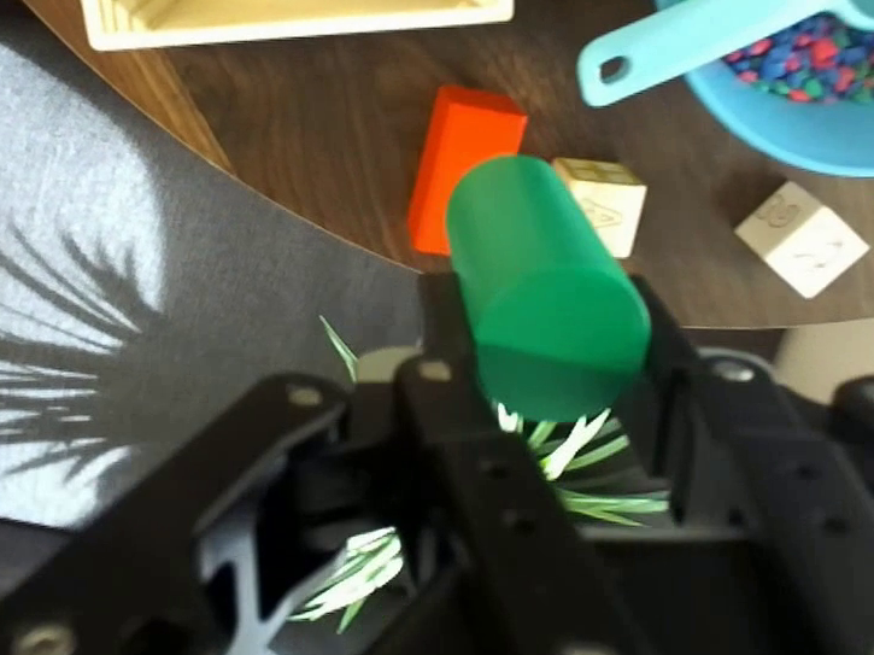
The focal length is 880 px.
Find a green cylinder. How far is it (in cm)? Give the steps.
Location: (558, 319)
Opposite edges: (465, 306), (620, 269)
Size in pixels = √((620 − 465)² + (306 − 269)²) = 159 px
Real size ≈ 2.5 cm
Distance = focal length × real size / size in pixels = 880 × 2.5 / 159 = 13.8 cm
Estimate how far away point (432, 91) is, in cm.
34.8
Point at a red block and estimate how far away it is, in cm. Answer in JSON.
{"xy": [477, 122], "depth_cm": 32.1}
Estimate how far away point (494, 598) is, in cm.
7.6
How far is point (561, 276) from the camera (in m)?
0.14
